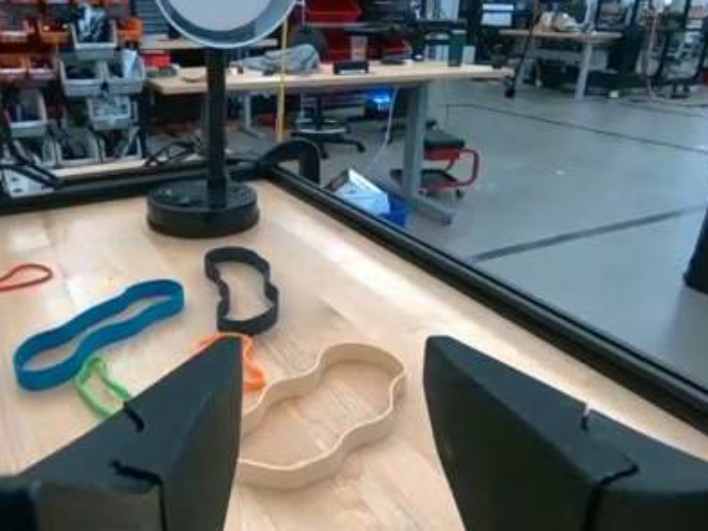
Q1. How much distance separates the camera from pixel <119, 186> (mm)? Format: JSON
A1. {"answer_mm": 700}

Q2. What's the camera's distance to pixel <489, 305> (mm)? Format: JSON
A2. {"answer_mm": 495}

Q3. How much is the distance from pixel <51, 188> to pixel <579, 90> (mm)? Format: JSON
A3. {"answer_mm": 5680}

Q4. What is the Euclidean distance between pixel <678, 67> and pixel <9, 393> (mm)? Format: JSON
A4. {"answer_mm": 6112}

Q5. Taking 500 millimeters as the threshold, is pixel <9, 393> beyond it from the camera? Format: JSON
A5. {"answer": false}

